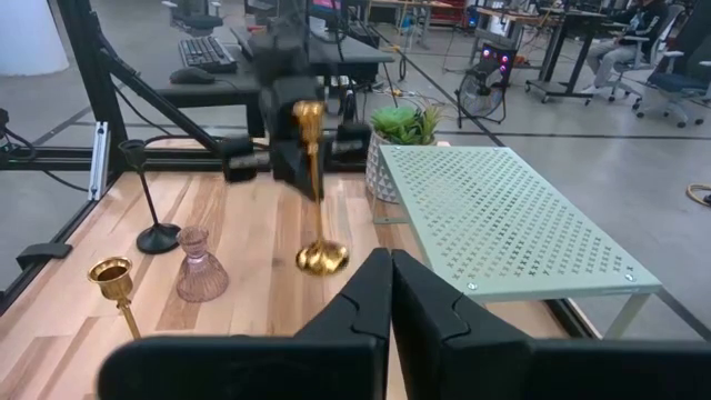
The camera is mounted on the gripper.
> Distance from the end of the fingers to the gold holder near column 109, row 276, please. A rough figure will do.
31 cm.
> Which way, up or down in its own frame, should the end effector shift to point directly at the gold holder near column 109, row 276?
Down.
